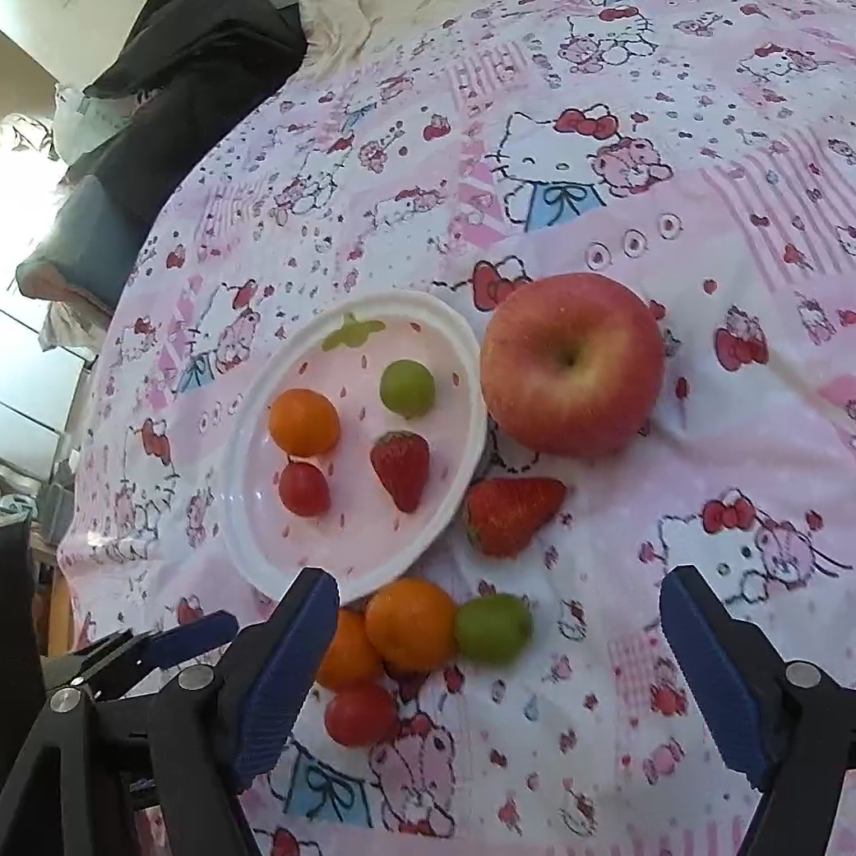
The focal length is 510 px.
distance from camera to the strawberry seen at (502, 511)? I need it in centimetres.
21.2 cm.
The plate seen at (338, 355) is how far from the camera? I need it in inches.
13.0 in.
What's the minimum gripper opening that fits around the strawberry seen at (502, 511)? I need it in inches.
1.5 in.
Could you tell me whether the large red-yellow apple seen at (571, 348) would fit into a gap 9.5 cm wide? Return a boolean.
True
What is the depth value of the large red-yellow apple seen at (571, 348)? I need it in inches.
7.8 in.
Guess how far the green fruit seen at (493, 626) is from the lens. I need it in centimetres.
19.5 cm.
